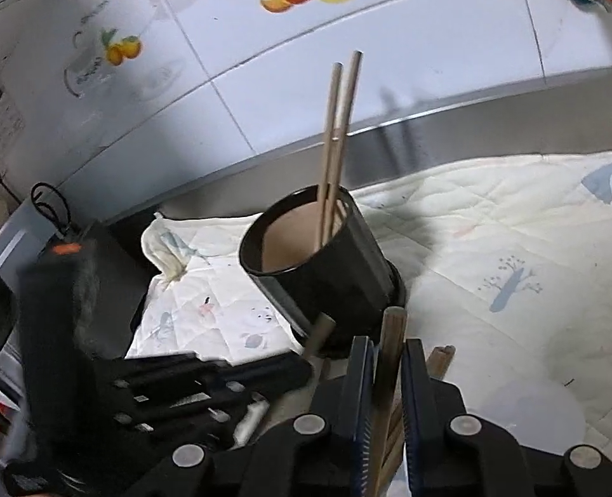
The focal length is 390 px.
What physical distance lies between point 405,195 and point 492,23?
7.66 inches

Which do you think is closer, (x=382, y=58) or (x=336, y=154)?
(x=336, y=154)

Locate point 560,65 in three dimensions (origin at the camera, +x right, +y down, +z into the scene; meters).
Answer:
(0.224, -0.171, 0.270)

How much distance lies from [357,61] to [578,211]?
235mm

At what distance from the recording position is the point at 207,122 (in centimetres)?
44.4

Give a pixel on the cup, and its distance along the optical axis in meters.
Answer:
[319, 263], 0.268 meters

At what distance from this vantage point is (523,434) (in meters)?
0.200

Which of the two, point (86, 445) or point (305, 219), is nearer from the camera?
point (86, 445)

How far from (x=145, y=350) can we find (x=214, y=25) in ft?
1.334

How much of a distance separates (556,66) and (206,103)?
373mm

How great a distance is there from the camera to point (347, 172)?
403 mm

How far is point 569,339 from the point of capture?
8.81 inches

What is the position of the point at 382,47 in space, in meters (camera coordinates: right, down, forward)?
(0.064, -0.187, 0.322)

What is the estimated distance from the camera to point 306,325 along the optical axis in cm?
30.9

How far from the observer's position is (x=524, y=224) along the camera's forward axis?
0.317 m

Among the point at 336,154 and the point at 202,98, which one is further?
the point at 202,98

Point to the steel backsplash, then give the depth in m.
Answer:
[509,130], 0.312 m

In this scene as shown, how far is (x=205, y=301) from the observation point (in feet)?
1.616

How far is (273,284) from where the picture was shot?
0.922 ft
